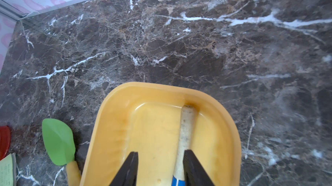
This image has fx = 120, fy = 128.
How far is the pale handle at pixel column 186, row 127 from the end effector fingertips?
About 7.7 cm.
